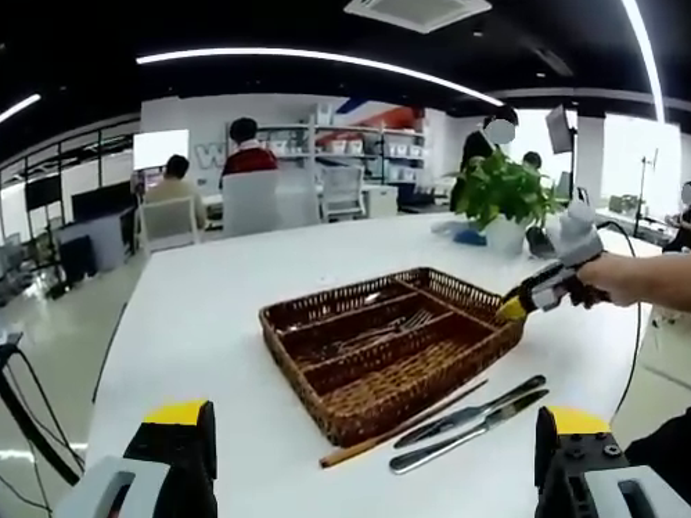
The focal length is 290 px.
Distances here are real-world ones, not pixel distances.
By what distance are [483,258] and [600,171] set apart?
14.058ft

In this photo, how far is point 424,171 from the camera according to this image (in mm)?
5345

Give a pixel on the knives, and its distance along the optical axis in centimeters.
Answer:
(467, 417), 27.0 centimeters

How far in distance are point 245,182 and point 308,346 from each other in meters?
1.038

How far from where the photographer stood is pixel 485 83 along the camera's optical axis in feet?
12.308

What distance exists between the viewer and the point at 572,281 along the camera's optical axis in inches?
11.33

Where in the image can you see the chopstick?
(360, 449)

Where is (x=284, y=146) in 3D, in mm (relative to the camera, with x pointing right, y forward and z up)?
(-1103, 4801, 1968)

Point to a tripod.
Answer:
(21, 414)

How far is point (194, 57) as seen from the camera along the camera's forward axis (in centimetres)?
296.1

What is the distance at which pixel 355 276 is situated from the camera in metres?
0.691

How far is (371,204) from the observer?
3.098m

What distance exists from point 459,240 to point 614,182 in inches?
162.29

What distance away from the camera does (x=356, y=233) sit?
1115 millimetres

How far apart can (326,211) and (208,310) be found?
8.575ft

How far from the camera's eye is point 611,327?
0.377 metres

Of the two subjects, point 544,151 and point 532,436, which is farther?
point 544,151

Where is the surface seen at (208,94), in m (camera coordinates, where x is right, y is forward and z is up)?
(-2.424, 4.043, 2.780)

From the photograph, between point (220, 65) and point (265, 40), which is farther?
point (220, 65)

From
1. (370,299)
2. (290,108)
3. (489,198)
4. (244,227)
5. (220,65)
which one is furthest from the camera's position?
(290,108)

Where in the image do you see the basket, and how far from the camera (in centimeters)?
[297,371], 29.5 centimeters
